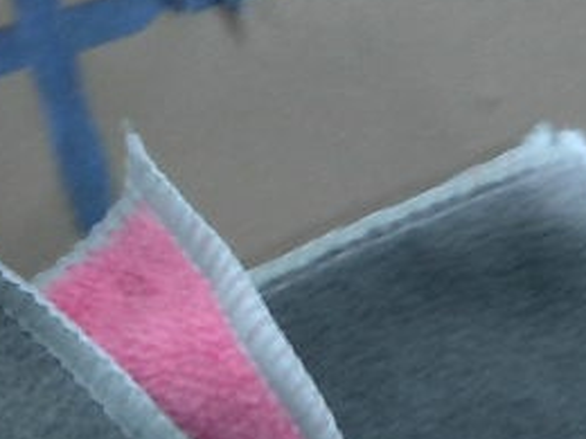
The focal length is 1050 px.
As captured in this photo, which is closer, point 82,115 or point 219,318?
point 219,318

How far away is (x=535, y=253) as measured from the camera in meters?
0.199

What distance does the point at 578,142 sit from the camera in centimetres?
20.2

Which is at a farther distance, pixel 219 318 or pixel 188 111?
pixel 188 111

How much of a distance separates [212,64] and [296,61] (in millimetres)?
17

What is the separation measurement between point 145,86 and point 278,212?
0.038 metres

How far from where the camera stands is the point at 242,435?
0.593 feet

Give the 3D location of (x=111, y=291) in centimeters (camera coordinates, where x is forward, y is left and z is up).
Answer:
(19.6, 3.3, -1.3)

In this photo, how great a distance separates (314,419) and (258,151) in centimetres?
5.5

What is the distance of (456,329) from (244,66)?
0.220ft

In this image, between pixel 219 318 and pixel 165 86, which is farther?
pixel 165 86

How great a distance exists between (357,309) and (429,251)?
1.8cm

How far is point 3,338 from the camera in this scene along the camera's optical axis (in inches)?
7.59

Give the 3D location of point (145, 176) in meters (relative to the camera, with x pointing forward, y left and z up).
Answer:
(0.207, 0.029, 0.008)

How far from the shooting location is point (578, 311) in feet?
0.646

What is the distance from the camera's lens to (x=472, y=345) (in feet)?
0.641

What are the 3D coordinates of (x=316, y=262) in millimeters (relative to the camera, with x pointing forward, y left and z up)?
(199, -5, -8)

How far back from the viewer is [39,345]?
0.190 m

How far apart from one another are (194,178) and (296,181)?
0.065ft

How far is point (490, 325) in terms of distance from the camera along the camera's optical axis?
19.6cm

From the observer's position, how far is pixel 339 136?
207 mm
